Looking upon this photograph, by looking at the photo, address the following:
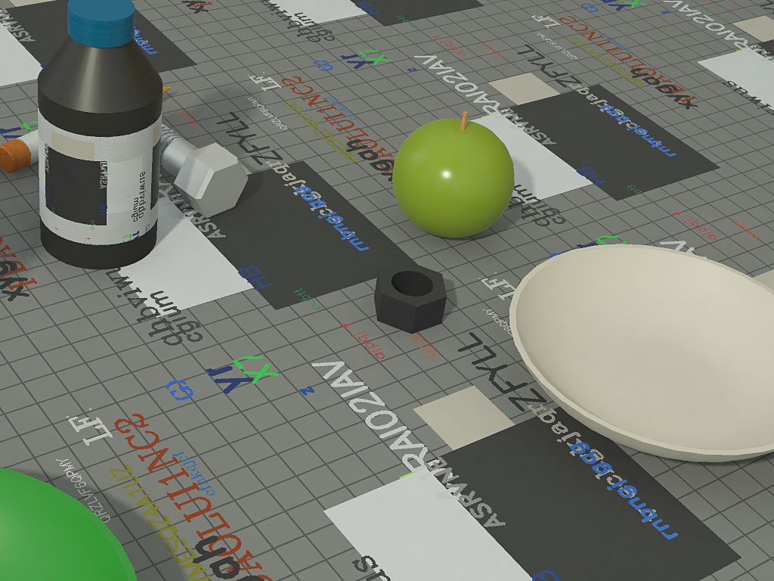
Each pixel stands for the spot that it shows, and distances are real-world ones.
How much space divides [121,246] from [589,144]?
309 mm

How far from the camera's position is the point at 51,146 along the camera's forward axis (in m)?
0.66

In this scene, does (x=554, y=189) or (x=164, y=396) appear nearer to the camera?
(x=164, y=396)

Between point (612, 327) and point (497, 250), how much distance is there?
83 millimetres

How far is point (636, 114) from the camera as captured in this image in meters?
0.90

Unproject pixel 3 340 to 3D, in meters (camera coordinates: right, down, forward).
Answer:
(-0.174, 0.022, 0.647)

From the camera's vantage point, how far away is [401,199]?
740 millimetres

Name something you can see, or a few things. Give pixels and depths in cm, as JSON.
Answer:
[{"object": "nut", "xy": [410, 297], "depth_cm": 68.4}, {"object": "bowl", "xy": [652, 349], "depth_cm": 69.8}]

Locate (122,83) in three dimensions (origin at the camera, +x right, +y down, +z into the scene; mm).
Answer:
(-120, -94, 648)

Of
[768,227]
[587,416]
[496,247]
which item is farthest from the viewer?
[768,227]

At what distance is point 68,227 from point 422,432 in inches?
7.87

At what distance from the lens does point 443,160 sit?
0.72 metres

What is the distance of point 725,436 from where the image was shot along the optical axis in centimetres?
65.2

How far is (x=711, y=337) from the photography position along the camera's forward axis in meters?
0.71

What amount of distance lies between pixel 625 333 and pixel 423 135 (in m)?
0.14

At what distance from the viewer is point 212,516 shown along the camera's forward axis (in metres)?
0.58

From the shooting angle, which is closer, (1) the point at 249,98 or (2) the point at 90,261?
(2) the point at 90,261

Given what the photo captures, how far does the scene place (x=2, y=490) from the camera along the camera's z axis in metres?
0.53
